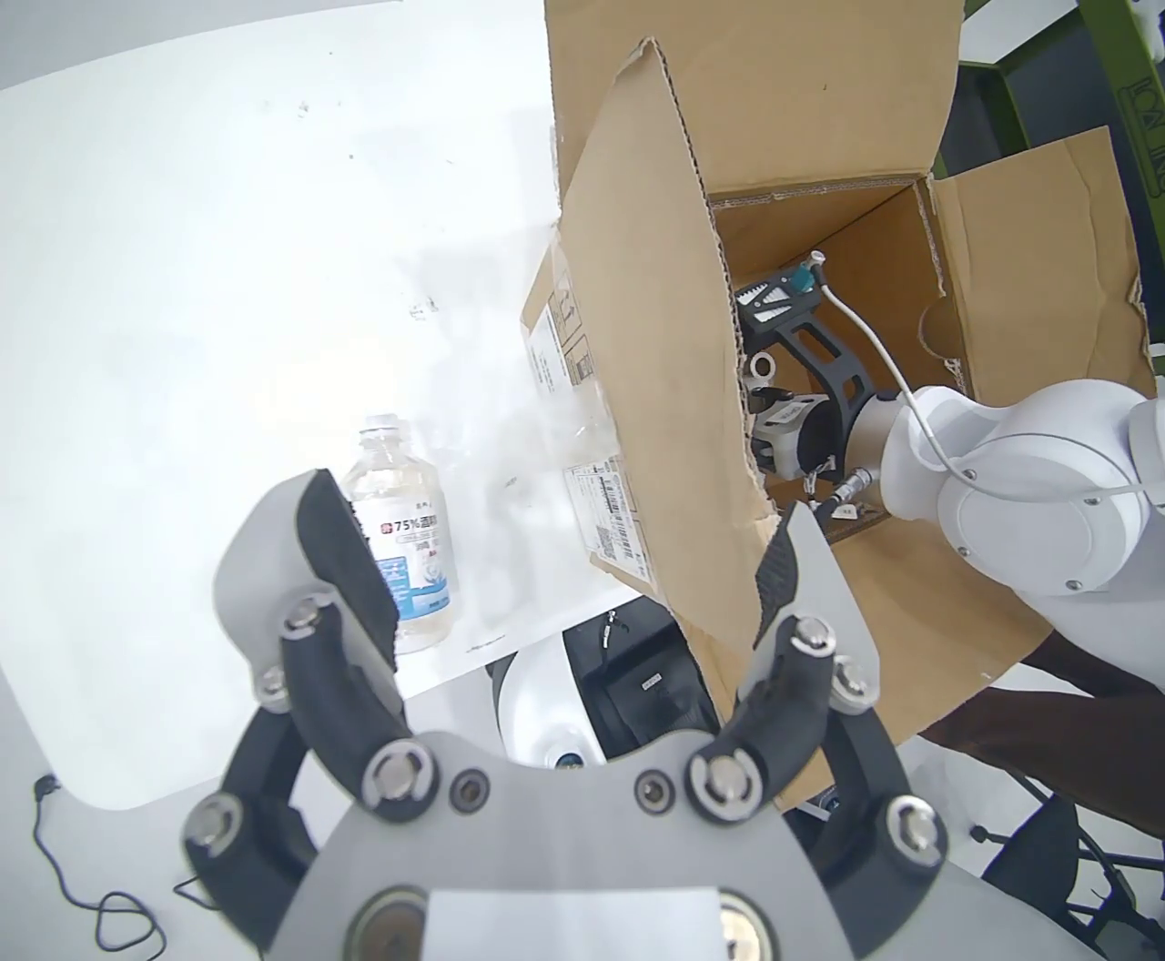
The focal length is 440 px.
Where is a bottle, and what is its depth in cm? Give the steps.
Pixel: (394, 491)
Opposite edges: (369, 417), (441, 639)
Size in pixels = √((441 - 369)² + (639 - 417)²) = 233 px
Real size ≈ 18.3 cm
Depth = focal length · real size / size in pixels = 440 · 18.3 / 233 = 34.6 cm
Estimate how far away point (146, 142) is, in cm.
30.9
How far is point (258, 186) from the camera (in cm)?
33.4
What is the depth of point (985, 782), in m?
1.490
